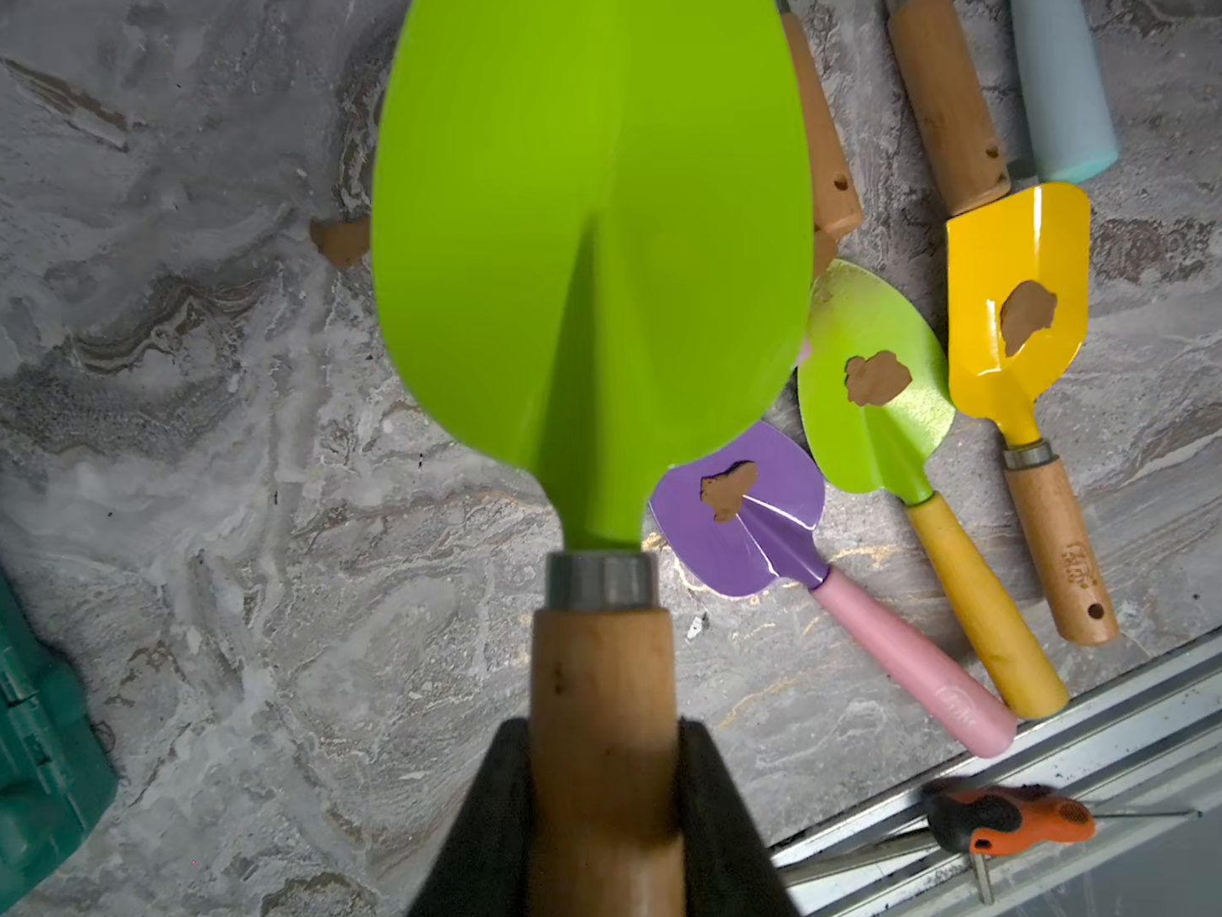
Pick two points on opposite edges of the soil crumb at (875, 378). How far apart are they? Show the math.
Physical span ≈ 3.0 cm
Endpoints: (846, 385), (910, 372)
Span in pixels = √((910 − 846)² + (385 − 372)²) = 65 px
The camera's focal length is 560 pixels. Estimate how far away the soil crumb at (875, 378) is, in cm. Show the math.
Depth = focal length × physical span ÷ span in pixels = 560 × 3.0 ÷ 65 = 25.8 cm
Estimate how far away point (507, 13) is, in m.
0.081
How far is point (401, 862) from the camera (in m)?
0.273
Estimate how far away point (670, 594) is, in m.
0.266
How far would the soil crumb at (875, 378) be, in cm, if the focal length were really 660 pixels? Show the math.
Depth = focal length × physical span ÷ span in pixels = 660 × 3.0 ÷ 65 = 30.5 cm
